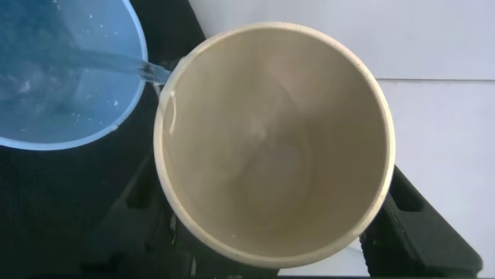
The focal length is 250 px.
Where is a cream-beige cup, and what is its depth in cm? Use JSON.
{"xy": [275, 142], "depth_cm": 12.2}
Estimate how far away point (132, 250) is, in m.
0.065
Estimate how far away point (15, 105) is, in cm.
14.8
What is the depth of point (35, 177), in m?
0.178
